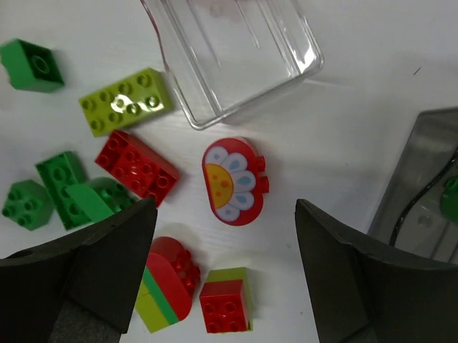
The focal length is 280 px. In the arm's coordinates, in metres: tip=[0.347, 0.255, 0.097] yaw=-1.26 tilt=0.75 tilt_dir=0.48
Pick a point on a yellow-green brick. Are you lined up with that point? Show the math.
Yellow-green brick: pixel (137, 98)
Going straight down, the gripper lands at: (238, 188)
Error right in the picture ≈ -0.076 m
Error up in the picture ≈ 0.063 m
Picture right, in the arm's axes = (cos(yaw), sin(yaw)) = (cos(-1.26), sin(-1.26)) = (0.306, -0.952)
Picture up, in the arm's axes = (-sin(yaw), cos(yaw)) = (0.952, 0.306)
Move = error right × picture right + error up × picture up = -0.076 × (0.306, -0.952) + 0.063 × (0.952, 0.306) = (0.037, 0.092) m
New position = tip + move = (0.347, 0.255) + (0.037, 0.092) = (0.384, 0.347) m
Length of the move = √(0.037² + 0.092²) = 0.099 m
Lined up (within 0.02 m)? 0.099 ≥ 0.02, so no
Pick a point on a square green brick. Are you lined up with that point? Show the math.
Square green brick: pixel (29, 63)
Going straight down, the gripper lands at: (238, 188)
Error right in the picture ≈ -0.154 m
Error up in the picture ≈ 0.089 m
Picture right, in the arm's axes = (cos(yaw), sin(yaw)) = (cos(-1.26), sin(-1.26)) = (0.306, -0.952)
Picture up, in the arm's axes = (-sin(yaw), cos(yaw)) = (0.952, 0.306)
Move = error right × picture right + error up × picture up = -0.154 × (0.306, -0.952) + 0.089 × (0.952, 0.306) = (0.038, 0.174) m
New position = tip + move = (0.347, 0.255) + (0.038, 0.174) = (0.385, 0.429) m
Length of the move = √(0.038² + 0.174²) = 0.178 m
Lined up (within 0.02 m)? 0.178 ≥ 0.02, so no
